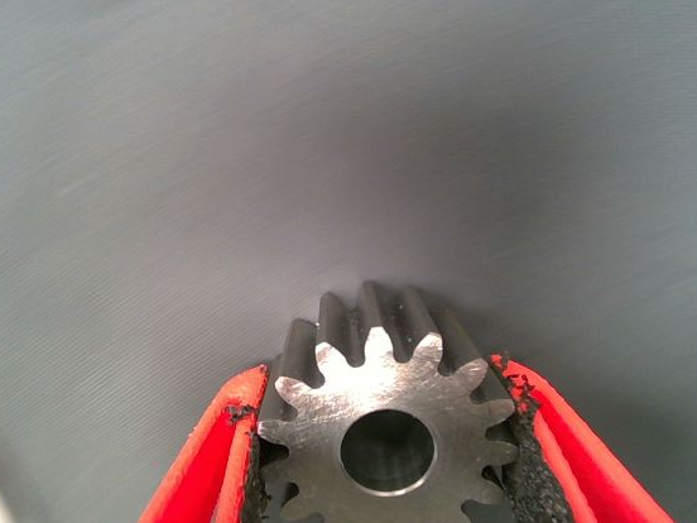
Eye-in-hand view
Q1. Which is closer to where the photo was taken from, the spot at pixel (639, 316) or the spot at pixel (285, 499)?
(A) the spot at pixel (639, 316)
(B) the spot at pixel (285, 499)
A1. B

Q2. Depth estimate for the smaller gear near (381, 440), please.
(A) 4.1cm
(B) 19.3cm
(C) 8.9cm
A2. C

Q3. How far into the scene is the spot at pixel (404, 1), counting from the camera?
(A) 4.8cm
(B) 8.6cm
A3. B

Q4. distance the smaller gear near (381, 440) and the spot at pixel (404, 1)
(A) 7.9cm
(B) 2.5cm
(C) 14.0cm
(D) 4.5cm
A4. A

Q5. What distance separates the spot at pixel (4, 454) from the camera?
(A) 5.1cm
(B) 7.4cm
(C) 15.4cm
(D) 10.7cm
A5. D

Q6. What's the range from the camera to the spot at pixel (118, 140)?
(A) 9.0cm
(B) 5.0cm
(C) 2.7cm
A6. A

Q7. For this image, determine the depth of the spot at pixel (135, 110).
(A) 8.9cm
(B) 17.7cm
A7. A

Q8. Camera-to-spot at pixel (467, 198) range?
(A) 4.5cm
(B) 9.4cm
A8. B

